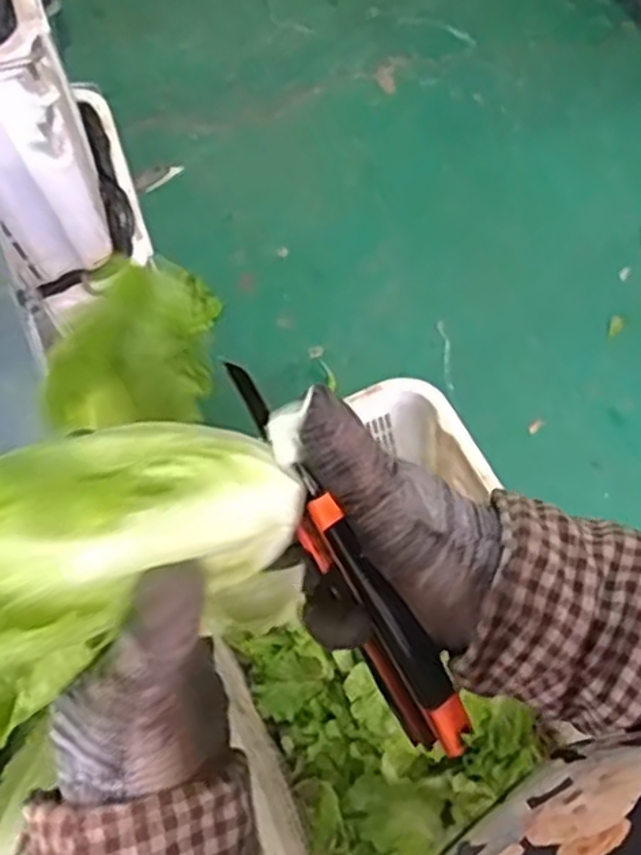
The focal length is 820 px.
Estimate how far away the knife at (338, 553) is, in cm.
33.7
